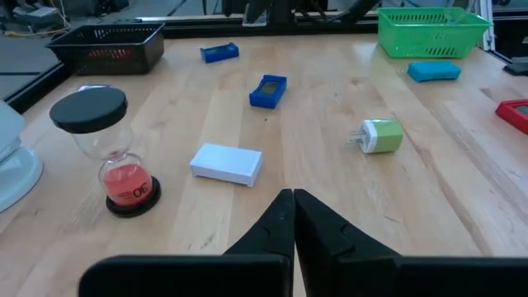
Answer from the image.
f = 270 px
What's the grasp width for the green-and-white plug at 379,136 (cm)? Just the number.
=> 3.4
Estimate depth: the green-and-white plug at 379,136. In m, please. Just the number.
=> 0.256
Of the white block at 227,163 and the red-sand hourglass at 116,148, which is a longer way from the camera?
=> white block
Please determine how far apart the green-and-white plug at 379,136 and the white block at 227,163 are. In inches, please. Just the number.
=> 5.8
